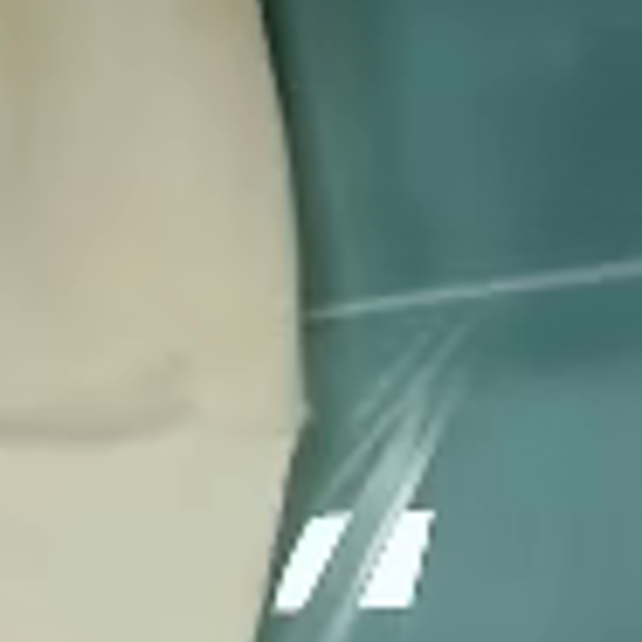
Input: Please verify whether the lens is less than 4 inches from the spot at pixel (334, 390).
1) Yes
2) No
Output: 2
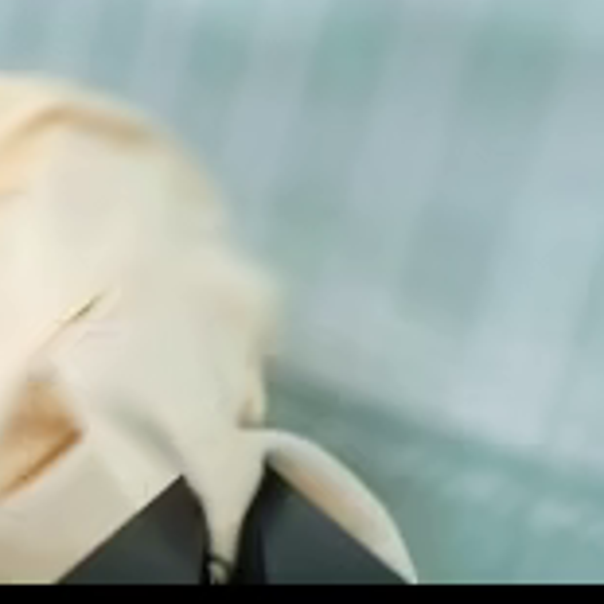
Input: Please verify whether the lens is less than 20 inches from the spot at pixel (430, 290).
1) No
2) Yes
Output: 2
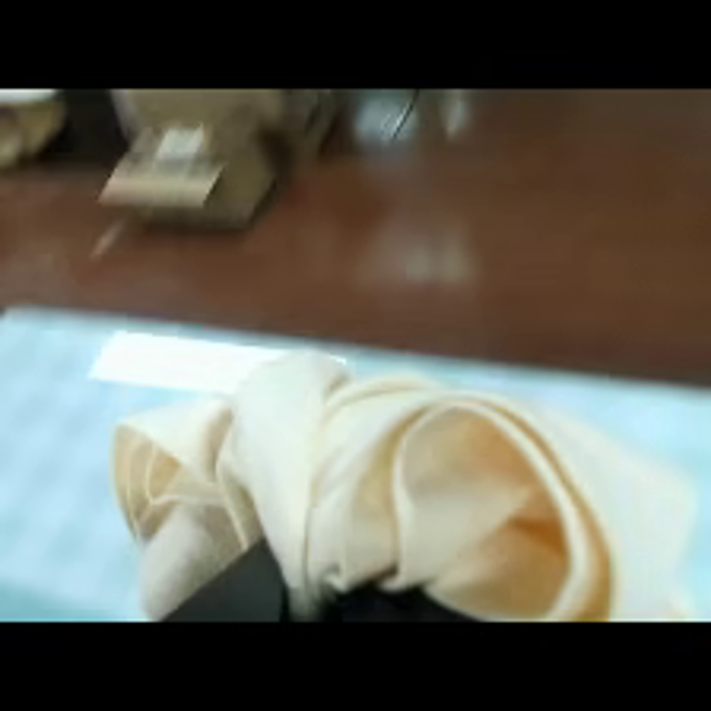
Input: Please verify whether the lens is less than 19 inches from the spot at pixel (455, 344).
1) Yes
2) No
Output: 2
